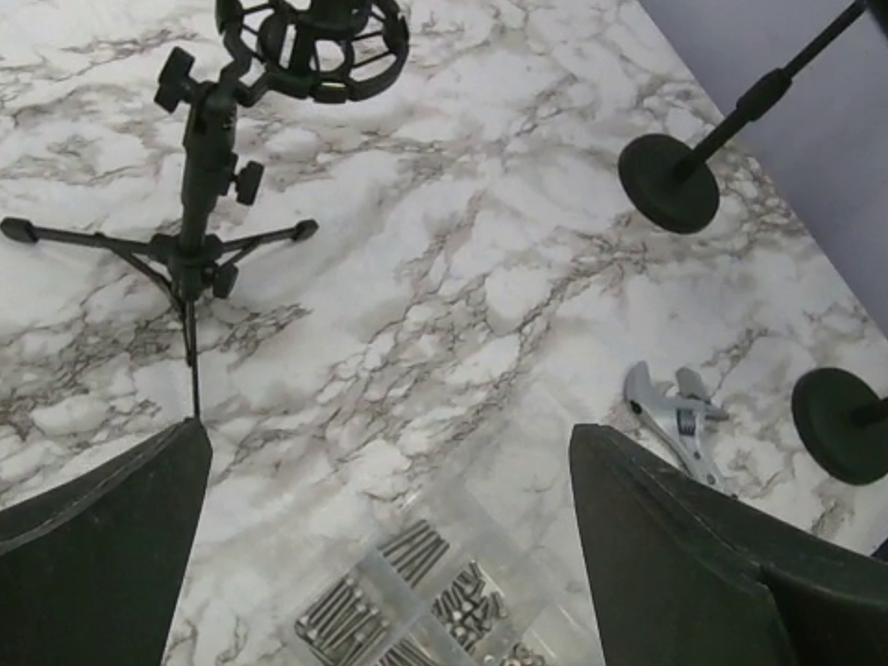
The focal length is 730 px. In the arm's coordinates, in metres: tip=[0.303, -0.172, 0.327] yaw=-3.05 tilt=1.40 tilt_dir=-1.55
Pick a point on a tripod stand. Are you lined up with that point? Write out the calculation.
Tripod stand: pixel (191, 256)
Where the gripper would land if lowered vertically: (217, 639)
Gap right in the picture ≈ -0.050 m
Gap up in the picture ≈ 0.193 m
Picture right, in the arm's axes = (cos(yaw), sin(yaw)) = (cos(-3.05), sin(-3.05)) = (-0.996, -0.091)
Picture up, in the arm's axes = (-sin(yaw), cos(yaw)) = (0.091, -0.996)
Move = gap right × picture right + gap up × picture up = -0.050 × (-0.996, -0.091) + 0.193 × (0.091, -0.996) = (0.067, -0.188) m
Goal = tip + move = (0.303, -0.172) + (0.067, -0.188) = (0.370, -0.360) m
Length of the move = √(0.067² + (-0.188)²) = 0.200 m
Lined up (within 0.02 m)? 0.200 ≥ 0.02, so no
